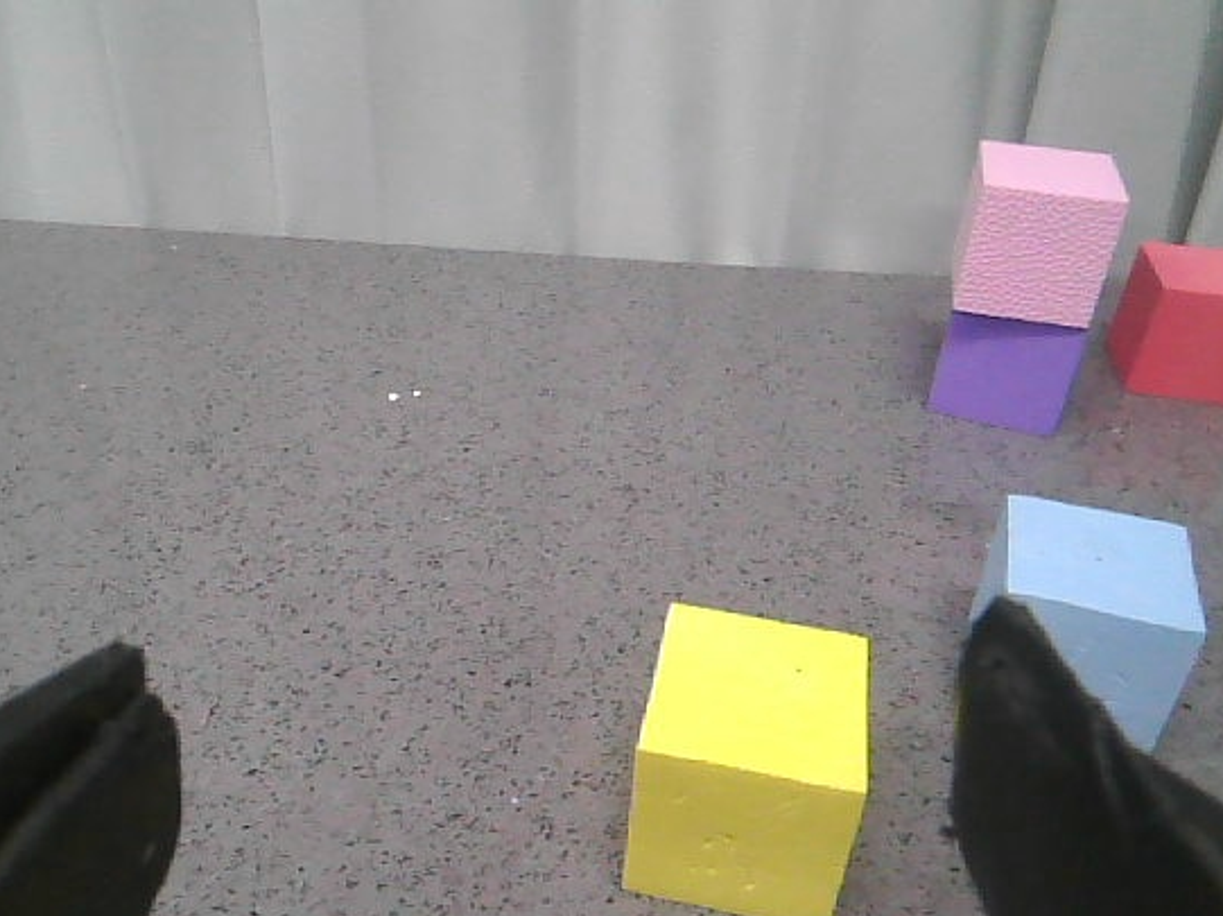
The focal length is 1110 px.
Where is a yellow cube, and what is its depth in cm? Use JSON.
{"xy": [751, 770], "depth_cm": 28.7}
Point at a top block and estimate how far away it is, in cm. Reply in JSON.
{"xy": [1047, 209], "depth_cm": 47.9}
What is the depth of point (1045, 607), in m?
0.351
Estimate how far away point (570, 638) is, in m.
0.413
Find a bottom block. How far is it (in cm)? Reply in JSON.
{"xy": [1007, 372], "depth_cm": 53.1}
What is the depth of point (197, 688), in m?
0.385
